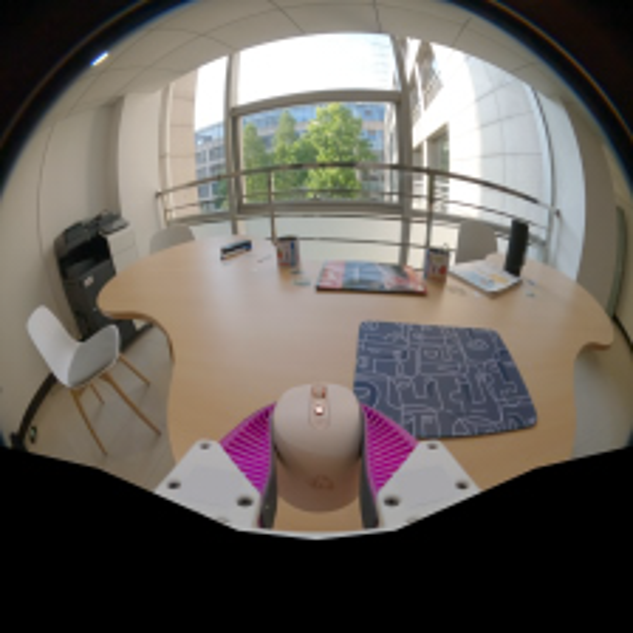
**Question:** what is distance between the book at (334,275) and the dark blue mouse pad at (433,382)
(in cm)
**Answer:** 42.1 cm

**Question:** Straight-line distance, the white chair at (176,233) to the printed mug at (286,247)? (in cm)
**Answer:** 127.7 cm

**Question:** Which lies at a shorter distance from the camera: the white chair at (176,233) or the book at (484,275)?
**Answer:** the book

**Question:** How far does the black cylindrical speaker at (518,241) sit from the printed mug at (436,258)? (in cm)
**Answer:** 44.3 cm

